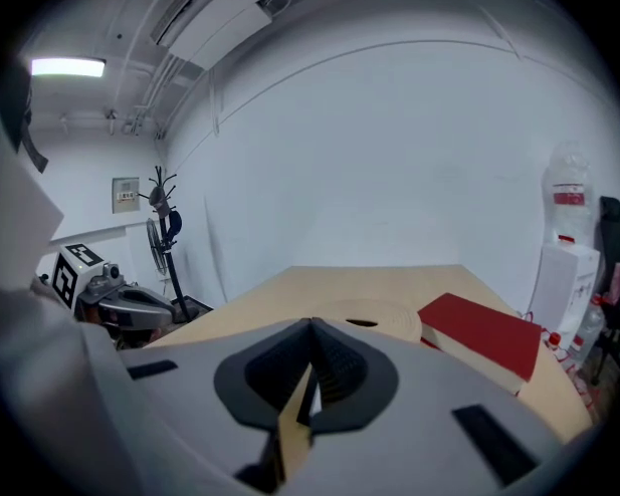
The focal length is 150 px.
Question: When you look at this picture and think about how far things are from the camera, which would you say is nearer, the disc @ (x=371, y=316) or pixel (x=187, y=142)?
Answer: I'd say the disc @ (x=371, y=316).

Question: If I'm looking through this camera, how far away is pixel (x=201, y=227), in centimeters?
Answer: 156.8 centimeters, roughly.

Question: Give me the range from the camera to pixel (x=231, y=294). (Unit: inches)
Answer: Around 60.6 inches.

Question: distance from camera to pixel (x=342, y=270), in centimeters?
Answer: It's about 82.1 centimeters away.

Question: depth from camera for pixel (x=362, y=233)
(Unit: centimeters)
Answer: About 79.7 centimeters from the camera.

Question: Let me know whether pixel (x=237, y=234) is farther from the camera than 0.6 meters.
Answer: Yes.

